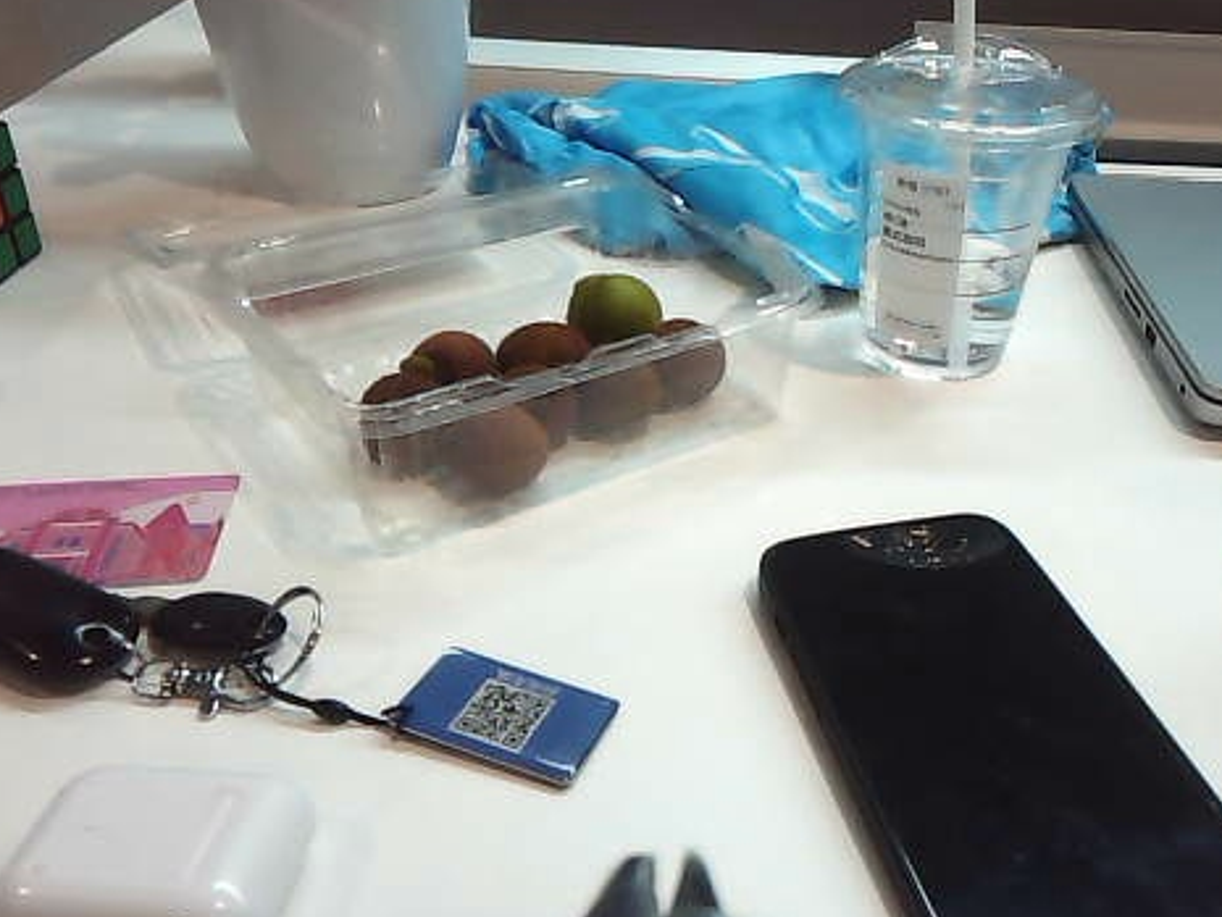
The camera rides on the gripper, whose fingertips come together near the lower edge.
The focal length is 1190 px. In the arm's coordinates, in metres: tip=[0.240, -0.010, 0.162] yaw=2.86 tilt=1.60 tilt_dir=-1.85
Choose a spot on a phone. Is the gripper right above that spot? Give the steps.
Phone: at (1036, 776)
Going straight down, the gripper lands: below the picture
Error right in the picture: about 0.073 m
Error up in the picture: about 0.147 m
Picture right, in the arm's axes = (cos(yaw), sin(yaw)) = (cos(2.86), sin(2.86)) = (-0.961, 0.278)
Picture up, in the arm's axes = (-sin(yaw), cos(yaw)) = (-0.278, -0.961)
Move = error right * picture right + error up * picture up = 0.073 * (-0.961, 0.278) + 0.147 * (-0.278, -0.961) = (-0.111, -0.121) m
New position = tip + move = (0.240, -0.010) + (-0.111, -0.121) = (0.129, -0.131) m
Length of the move = sqrt((-0.111)^2 + (-0.121)^2) = 0.164 m
Lined up (within 0.02 m)? 0.164 >= 0.02, so no
